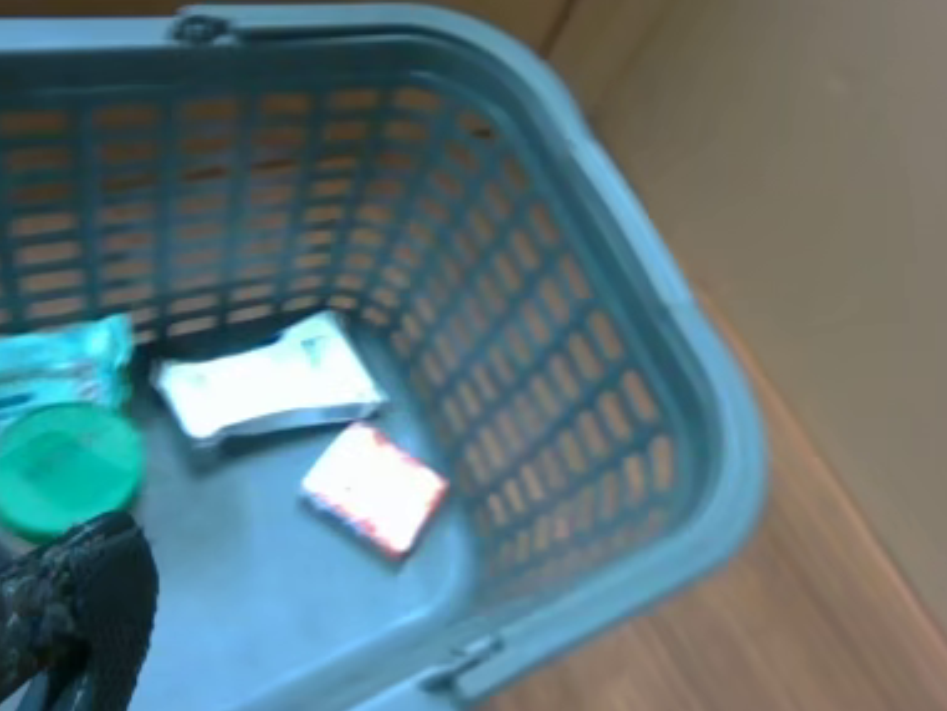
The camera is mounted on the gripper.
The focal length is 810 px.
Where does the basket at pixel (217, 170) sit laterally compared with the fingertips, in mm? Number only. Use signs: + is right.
-180
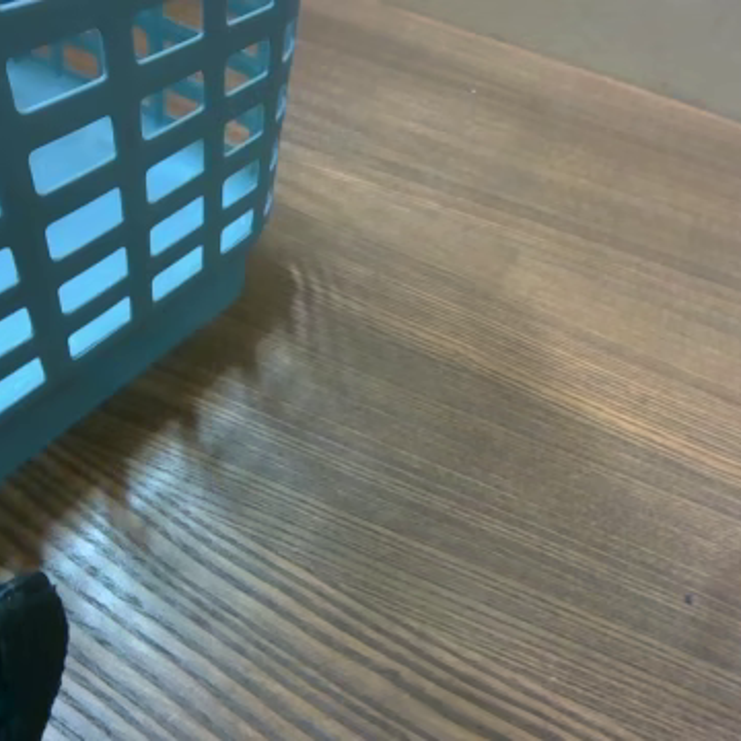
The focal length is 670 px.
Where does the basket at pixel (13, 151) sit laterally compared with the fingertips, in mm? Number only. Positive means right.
-91
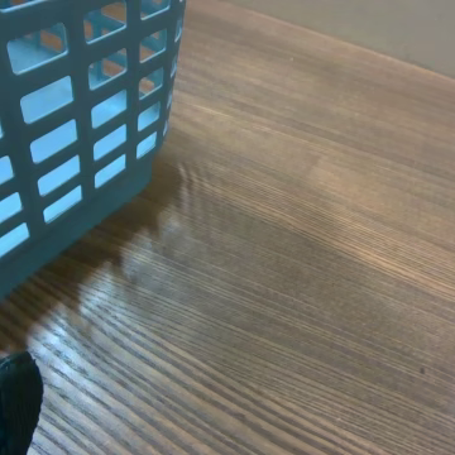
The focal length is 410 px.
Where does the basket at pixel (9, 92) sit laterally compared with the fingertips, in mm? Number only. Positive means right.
-91
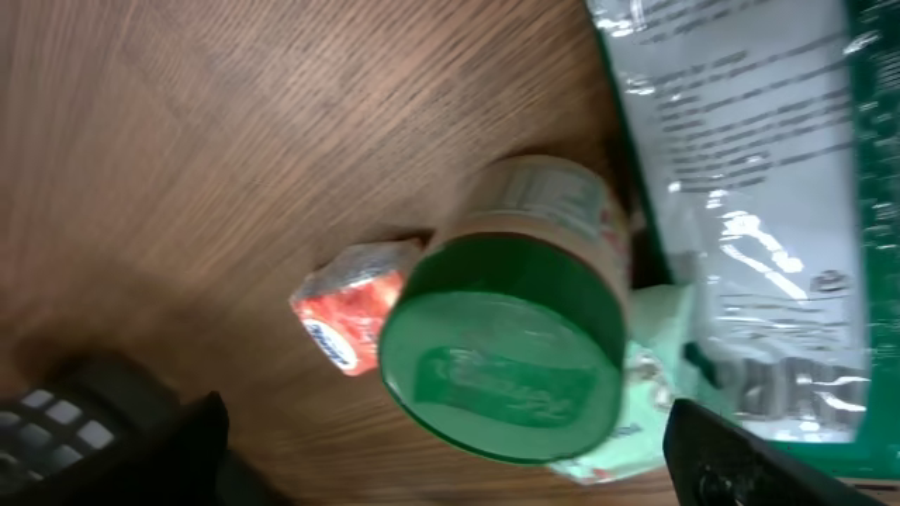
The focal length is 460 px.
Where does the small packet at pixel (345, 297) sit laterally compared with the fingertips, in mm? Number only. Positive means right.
-46
